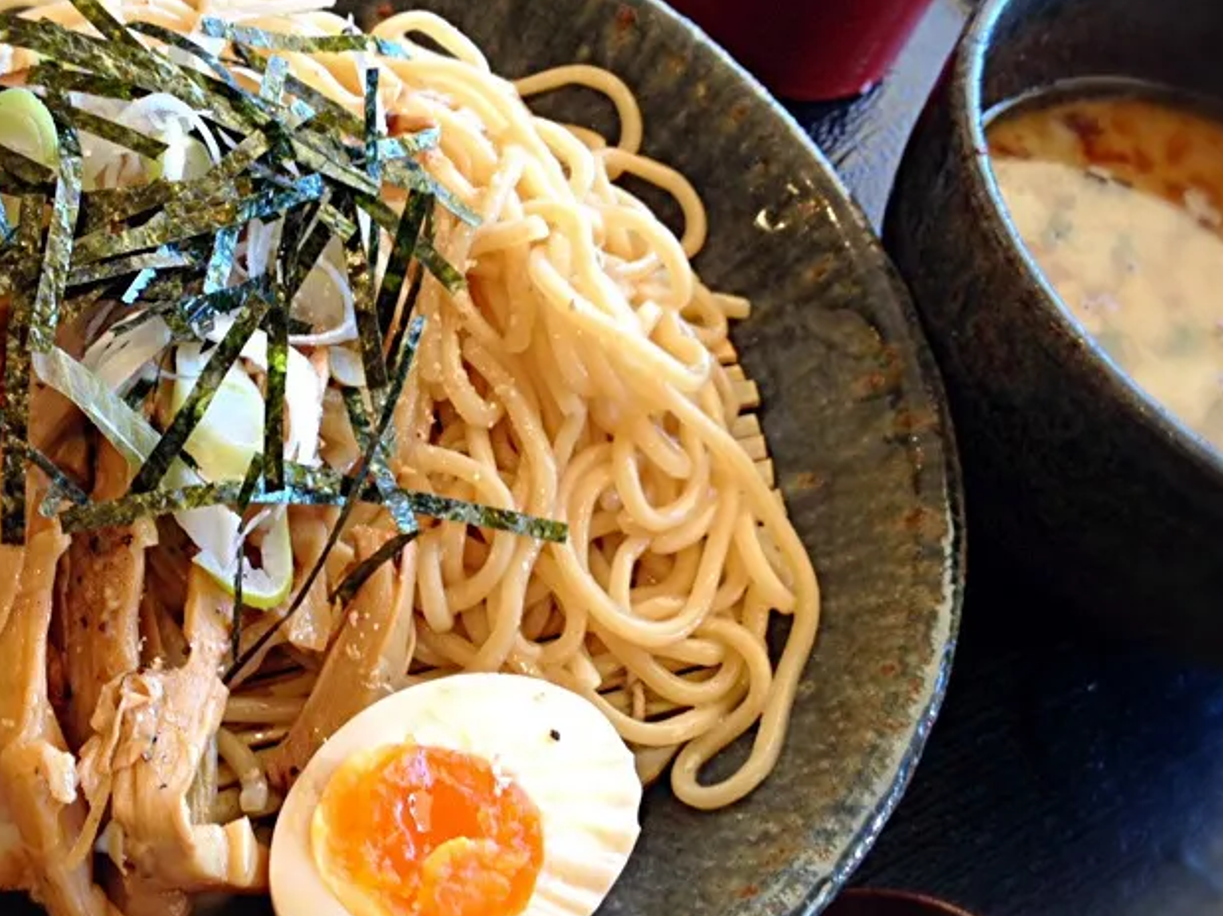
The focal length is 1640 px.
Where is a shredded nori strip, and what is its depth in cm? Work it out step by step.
Location: (34, 313)
Edges: (2, 539), (58, 111)
Size in the image = sqrt((58 - 2)**2 + (539 - 111)**2) = 432 px
Physical size ~ 6.0 cm
Distance = focal length * physical size / size in the image = 1640 * 6.0 / 432 = 22.8 cm
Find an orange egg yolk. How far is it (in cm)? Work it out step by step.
Location: (428, 841)
Edges: (313, 820), (543, 863)
Size in the image = sqrt((543 - 313)**2 + (863 - 820)**2) = 234 px
Physical size ~ 3.2 cm
Distance = focal length * physical size / size in the image = 1640 * 3.2 / 234 = 22.4 cm
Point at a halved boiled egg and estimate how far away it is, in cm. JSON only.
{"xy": [452, 837], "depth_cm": 22.8}
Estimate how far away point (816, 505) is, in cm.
28.4
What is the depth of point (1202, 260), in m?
0.29
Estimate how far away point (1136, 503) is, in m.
0.24
